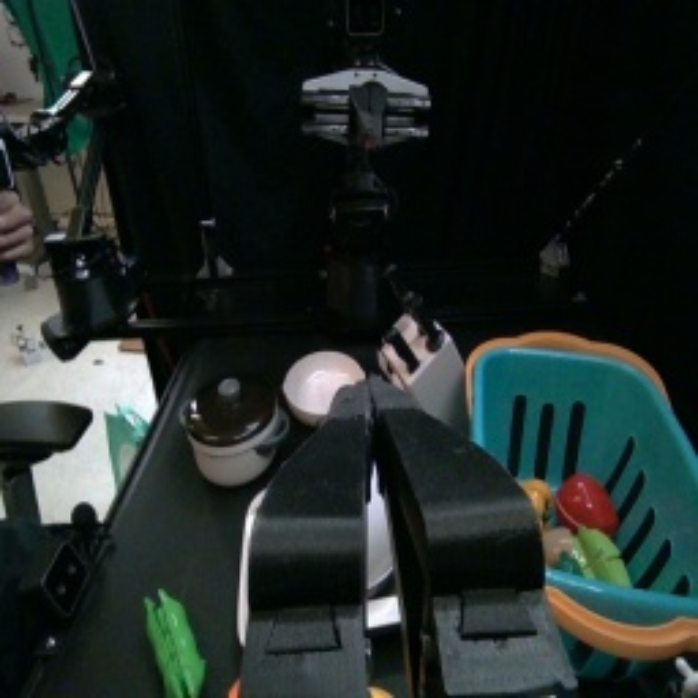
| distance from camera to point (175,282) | 91.2cm |
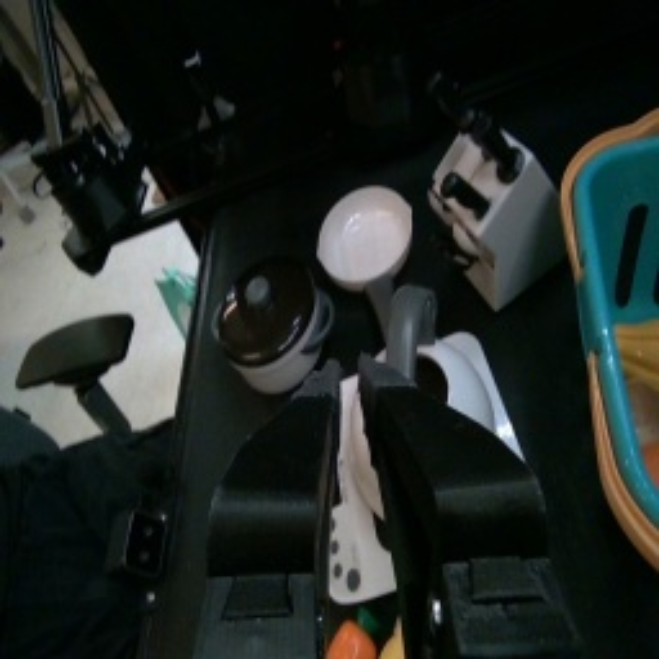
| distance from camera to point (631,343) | 33.0cm |
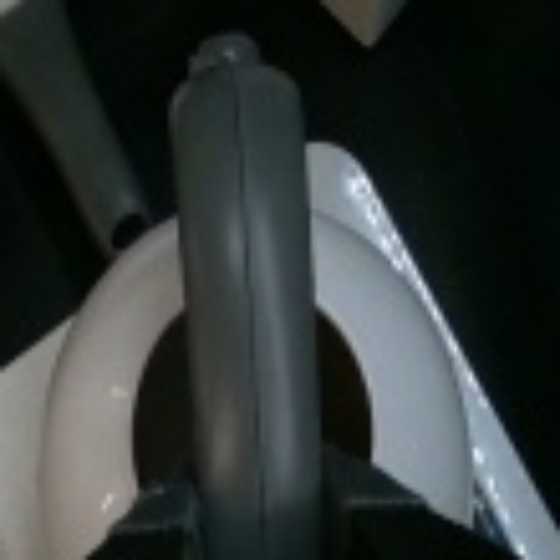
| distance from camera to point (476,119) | 31.7cm |
